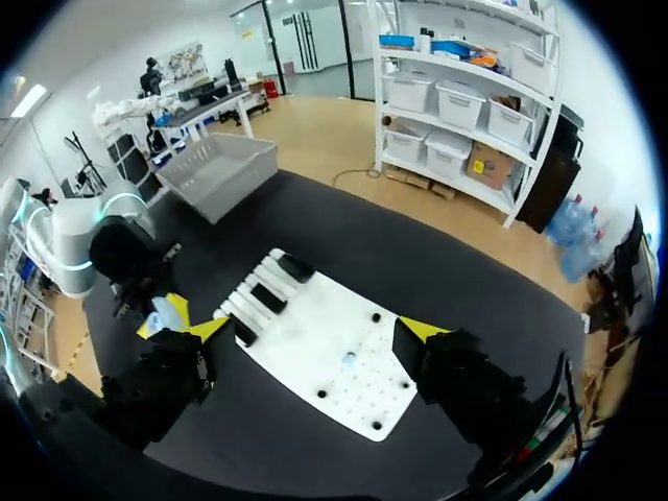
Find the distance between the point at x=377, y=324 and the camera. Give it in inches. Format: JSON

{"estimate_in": 11}

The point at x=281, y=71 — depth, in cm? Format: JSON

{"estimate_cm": 327}

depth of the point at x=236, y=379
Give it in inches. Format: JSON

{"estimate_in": 10}

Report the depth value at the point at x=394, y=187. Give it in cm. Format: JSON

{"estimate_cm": 157}

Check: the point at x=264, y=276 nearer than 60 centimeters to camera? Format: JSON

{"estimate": true}

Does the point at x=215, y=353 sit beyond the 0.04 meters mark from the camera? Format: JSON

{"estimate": true}

